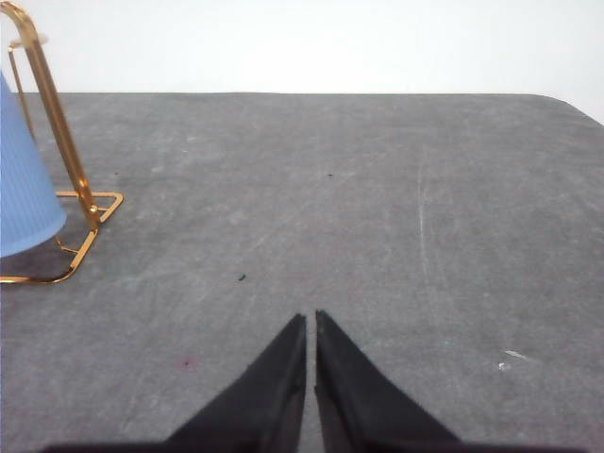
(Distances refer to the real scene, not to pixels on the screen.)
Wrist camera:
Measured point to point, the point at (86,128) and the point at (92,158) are 100mm apart.
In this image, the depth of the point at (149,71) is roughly 669mm.
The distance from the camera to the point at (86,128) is 552mm.
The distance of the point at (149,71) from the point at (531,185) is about 566mm.
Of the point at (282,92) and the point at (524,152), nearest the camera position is the point at (524,152).
